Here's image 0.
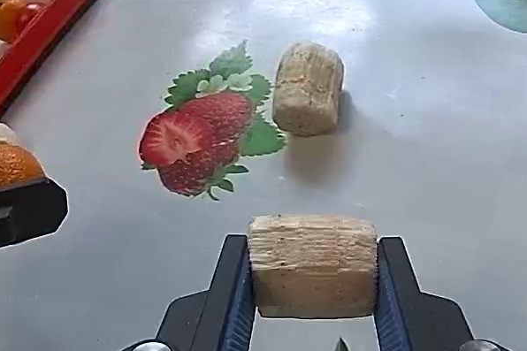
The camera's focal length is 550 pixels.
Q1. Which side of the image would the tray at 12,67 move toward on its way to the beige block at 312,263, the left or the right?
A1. Right

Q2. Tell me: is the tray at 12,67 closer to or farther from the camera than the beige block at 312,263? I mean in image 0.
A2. Farther

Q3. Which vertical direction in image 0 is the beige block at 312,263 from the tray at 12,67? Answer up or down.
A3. Down

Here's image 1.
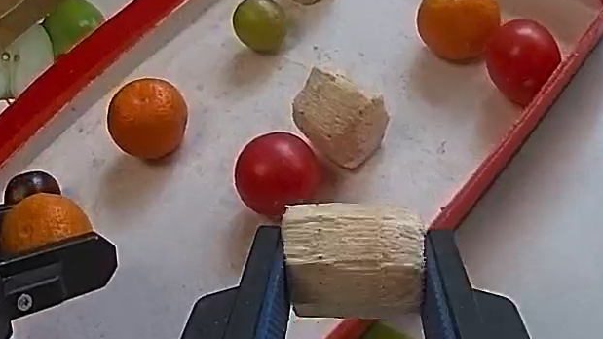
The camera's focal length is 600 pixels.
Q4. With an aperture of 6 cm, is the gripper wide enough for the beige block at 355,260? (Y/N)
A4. Y

